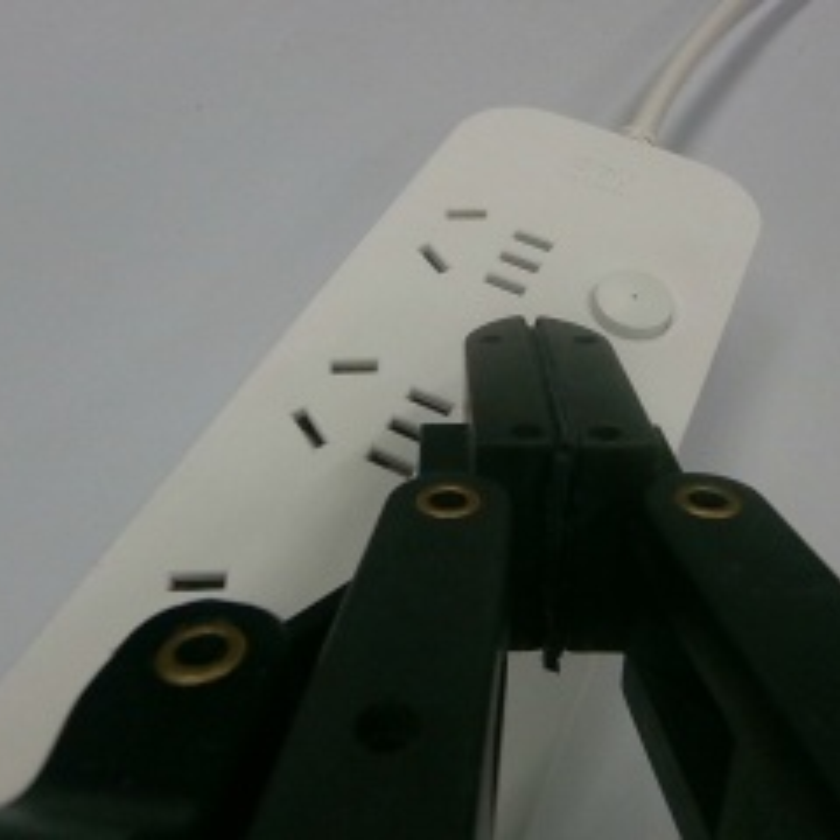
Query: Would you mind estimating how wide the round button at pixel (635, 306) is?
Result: around 1.5 cm
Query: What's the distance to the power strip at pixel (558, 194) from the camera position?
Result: around 15.4 cm
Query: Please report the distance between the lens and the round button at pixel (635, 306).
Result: around 13.6 cm
